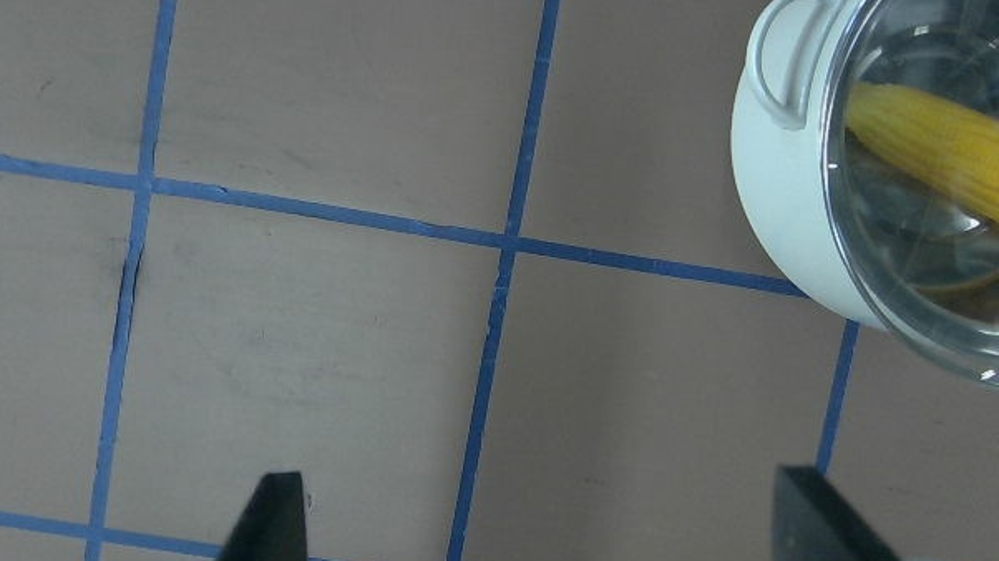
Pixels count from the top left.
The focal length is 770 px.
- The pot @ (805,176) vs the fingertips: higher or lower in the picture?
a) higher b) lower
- a)
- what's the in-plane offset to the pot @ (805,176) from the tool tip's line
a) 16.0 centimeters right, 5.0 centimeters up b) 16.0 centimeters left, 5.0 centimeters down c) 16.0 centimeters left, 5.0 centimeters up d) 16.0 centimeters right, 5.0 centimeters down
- a)
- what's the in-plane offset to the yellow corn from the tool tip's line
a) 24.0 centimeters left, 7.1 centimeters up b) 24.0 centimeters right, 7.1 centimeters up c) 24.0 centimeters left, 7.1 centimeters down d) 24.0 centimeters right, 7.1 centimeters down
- b)
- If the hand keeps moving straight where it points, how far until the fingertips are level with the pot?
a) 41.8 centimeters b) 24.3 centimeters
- b)
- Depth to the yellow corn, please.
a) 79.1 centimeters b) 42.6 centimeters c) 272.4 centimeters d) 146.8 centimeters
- b)
